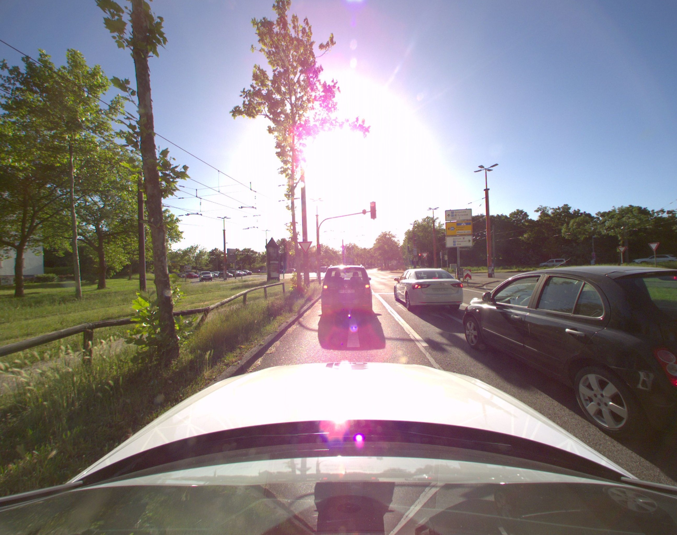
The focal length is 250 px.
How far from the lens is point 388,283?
80.2 feet

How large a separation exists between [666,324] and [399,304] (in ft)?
27.6

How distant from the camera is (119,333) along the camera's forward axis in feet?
19.6

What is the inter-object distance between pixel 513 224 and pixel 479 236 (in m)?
7.75

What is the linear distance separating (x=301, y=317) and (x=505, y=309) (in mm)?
5654

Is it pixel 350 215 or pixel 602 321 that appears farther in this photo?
pixel 350 215

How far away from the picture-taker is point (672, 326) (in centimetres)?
208

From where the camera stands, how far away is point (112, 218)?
2493 cm

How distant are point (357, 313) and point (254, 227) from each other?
16629mm

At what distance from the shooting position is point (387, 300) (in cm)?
1157

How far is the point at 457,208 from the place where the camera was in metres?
22.4

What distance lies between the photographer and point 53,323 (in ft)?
23.9

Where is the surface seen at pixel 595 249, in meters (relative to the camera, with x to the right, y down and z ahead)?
(55.61, -3.64, 55.87)

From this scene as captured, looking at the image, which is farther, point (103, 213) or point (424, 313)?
point (103, 213)

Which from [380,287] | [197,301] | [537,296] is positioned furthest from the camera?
[380,287]

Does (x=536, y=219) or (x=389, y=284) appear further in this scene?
(x=536, y=219)

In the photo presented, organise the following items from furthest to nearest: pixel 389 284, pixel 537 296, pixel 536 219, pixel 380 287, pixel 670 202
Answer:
pixel 536 219, pixel 670 202, pixel 389 284, pixel 380 287, pixel 537 296

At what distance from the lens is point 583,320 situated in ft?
8.56

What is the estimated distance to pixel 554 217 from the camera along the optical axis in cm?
6113

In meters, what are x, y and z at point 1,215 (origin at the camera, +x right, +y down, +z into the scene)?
(-28.97, -4.18, 21.45)

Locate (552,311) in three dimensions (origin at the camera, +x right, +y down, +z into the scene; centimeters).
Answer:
(246, 53, 298)

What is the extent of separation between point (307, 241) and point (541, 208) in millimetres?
71587

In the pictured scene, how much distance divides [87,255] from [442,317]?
1877 inches
